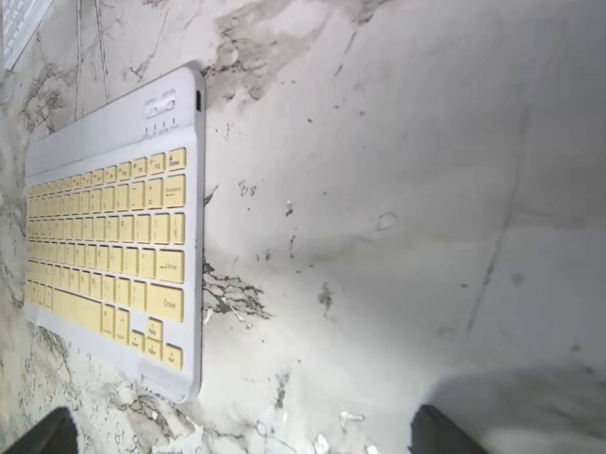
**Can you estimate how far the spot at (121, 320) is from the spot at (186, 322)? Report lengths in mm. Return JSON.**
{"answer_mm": 65}

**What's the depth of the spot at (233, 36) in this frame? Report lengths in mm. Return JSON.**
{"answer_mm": 154}

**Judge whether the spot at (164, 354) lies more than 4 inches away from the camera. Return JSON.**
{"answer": true}

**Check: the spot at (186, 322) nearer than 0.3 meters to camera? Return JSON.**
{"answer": true}

